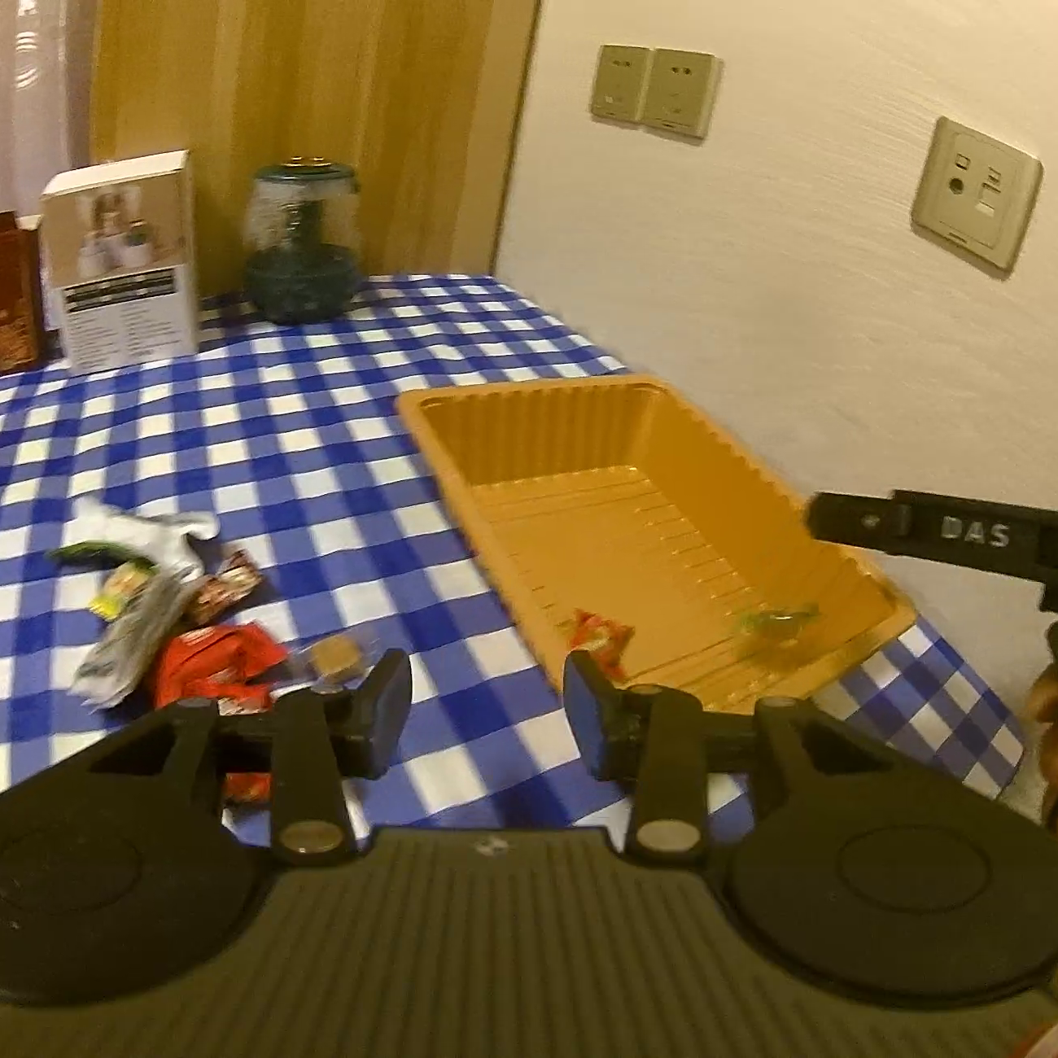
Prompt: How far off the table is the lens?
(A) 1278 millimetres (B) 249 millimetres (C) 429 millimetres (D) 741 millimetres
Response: B

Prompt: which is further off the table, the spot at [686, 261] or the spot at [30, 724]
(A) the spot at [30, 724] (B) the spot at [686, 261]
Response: B

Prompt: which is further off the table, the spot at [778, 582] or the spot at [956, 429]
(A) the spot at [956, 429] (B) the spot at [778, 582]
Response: A

